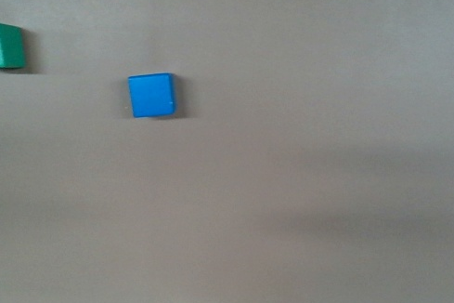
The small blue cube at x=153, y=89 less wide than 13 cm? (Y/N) Y.
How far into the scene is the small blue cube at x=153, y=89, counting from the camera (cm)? 43.6
